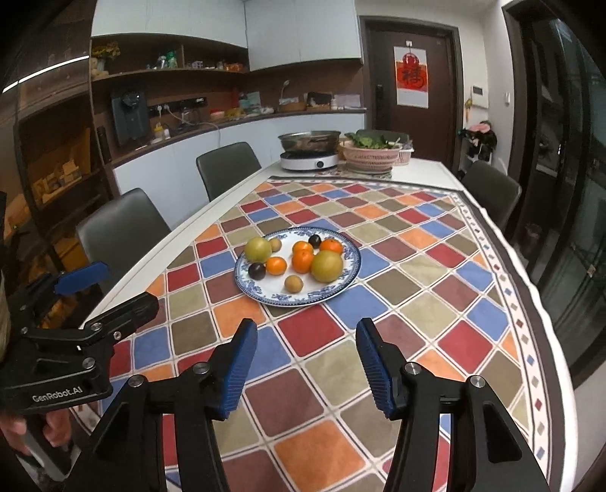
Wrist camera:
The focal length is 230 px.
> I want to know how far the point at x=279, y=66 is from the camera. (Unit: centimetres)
Looks like 152 cm.
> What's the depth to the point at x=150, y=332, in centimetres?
Its depth is about 30 cm.
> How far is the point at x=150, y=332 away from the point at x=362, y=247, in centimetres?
Estimated: 41 cm.
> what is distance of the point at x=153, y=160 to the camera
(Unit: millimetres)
It's roughly 901 mm from the lens.
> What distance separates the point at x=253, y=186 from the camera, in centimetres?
About 80 cm from the camera.
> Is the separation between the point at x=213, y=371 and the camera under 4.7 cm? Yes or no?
No.
